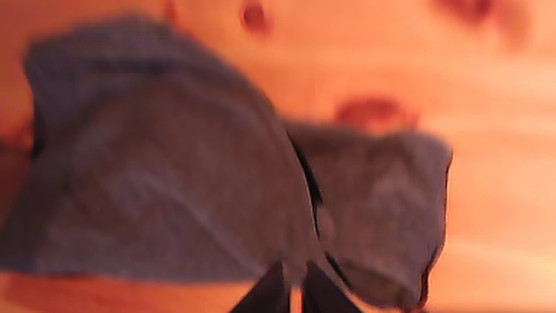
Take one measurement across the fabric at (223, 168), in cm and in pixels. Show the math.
True span ~ 12.3 cm
Edge pixels: (213, 280), (232, 70)
Apparent span = sqrt((232 - 213)**2 + (280 - 70)**2) = 211 px
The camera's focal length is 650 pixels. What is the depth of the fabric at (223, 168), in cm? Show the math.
Depth = focal length * true span / apparent span = 650 * 12.3 / 211 = 37.9 cm
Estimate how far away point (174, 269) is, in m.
0.369
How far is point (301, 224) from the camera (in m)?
0.333
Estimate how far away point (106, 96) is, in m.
0.417
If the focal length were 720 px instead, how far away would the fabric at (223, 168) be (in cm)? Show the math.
Depth = focal length * true span / apparent span = 720 * 12.3 / 211 = 42.0 cm
